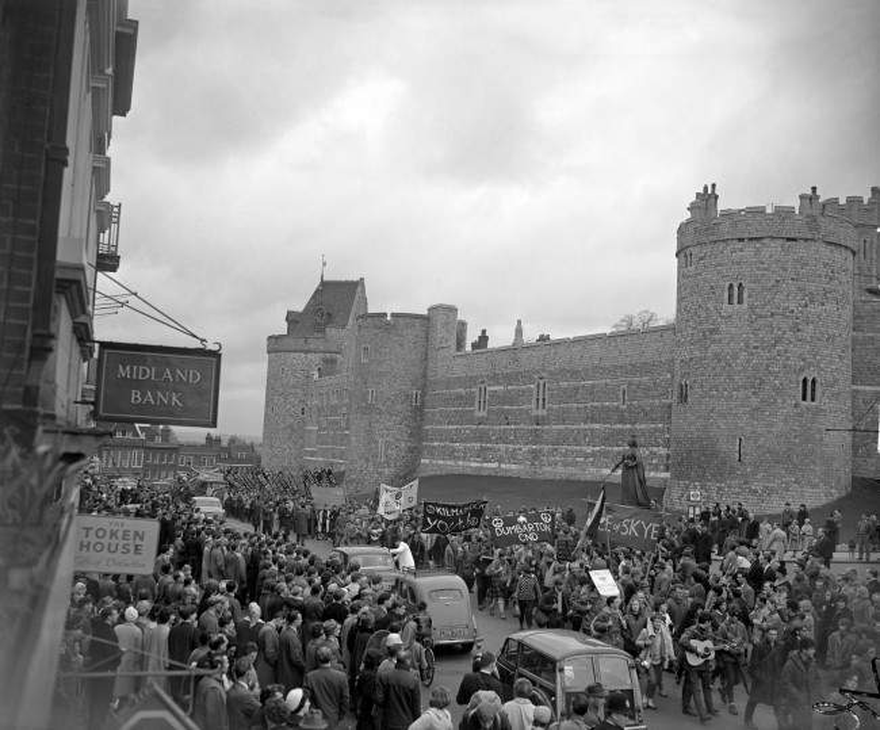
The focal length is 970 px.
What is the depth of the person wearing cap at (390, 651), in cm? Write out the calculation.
Opposite edges: (394, 633), (384, 673)
Real span ≈ 39.3 cm
Span in pixels = √((394 - 384)² + (673 - 633)²) = 41 px
Distance from the camera = focal length × real span / span in pixels = 970 × 39.3 / 41 = 929.8 cm
